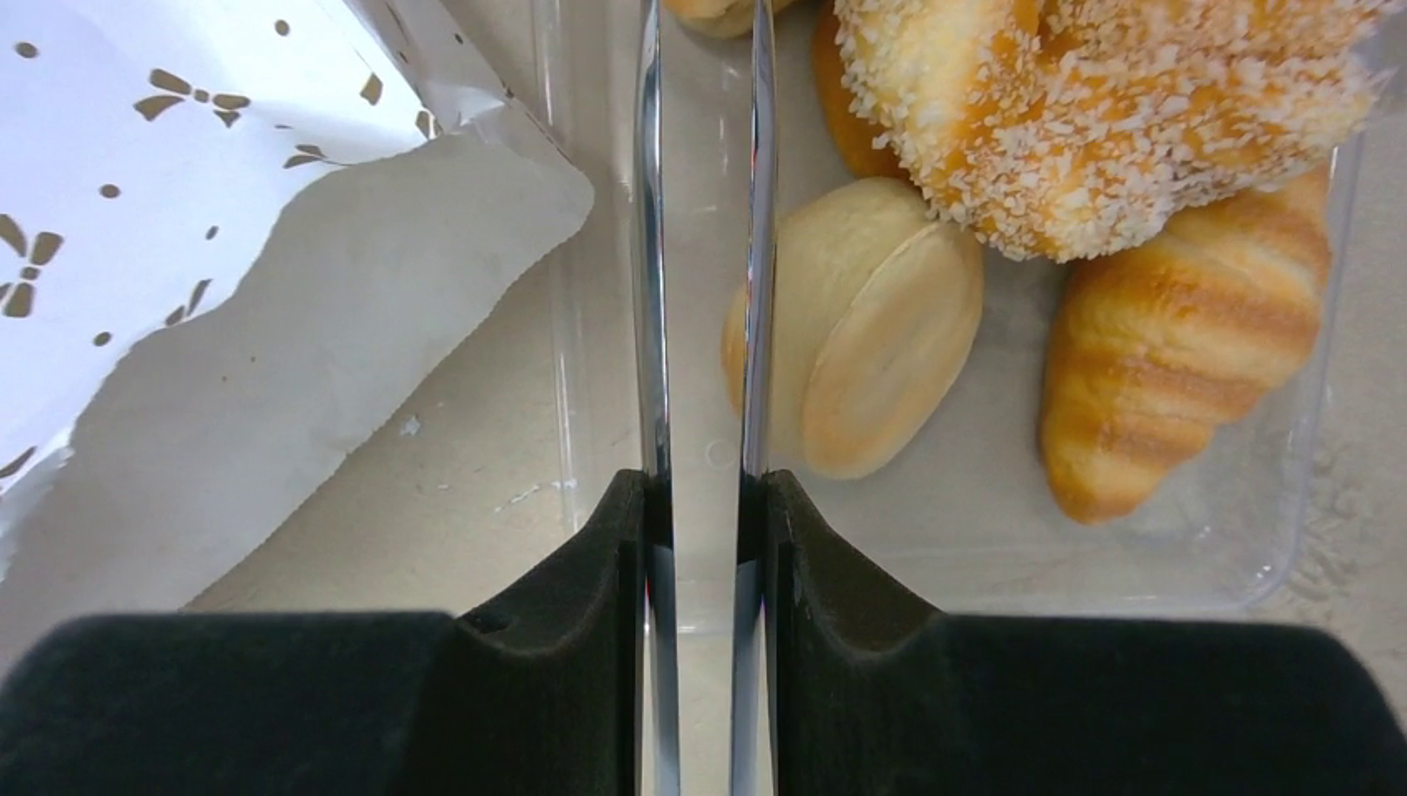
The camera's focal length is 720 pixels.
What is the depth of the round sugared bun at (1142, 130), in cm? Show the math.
True size ≈ 9.9 cm
Edge pixels: (885, 130), (1354, 130)
Apparent size = 1354 - 885 = 469 px
Distance = focal length * true size / apparent size = 720 * 9.9 / 469 = 15.2 cm
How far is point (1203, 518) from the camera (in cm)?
25.5
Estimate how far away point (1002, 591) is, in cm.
25.8
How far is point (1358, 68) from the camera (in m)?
0.149
